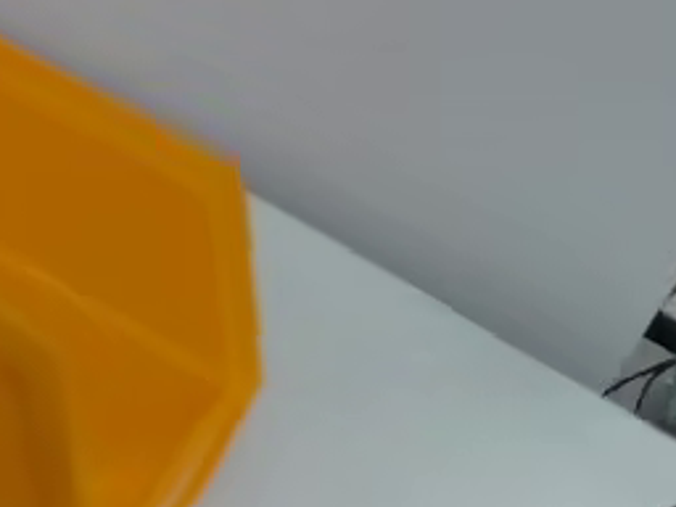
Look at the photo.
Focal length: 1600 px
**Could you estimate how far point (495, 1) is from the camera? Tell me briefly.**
Maybe 29.1 inches.

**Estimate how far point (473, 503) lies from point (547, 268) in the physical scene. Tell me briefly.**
Best guess: 7.6 inches.

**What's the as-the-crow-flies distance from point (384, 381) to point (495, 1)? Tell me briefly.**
~7.5 inches

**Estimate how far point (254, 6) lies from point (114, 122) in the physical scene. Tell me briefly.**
roughly 12.3 inches

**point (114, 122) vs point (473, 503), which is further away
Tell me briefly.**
Point (473, 503) is further.

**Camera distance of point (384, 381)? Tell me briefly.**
Roughly 26.2 inches.

